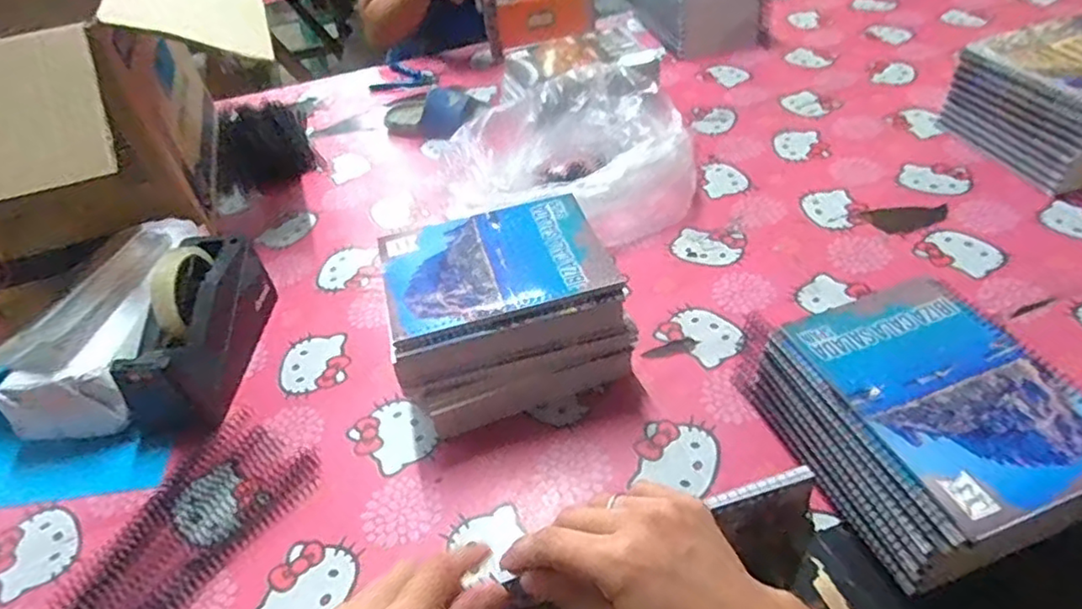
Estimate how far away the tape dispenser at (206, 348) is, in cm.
64.8
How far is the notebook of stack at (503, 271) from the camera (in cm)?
58.1
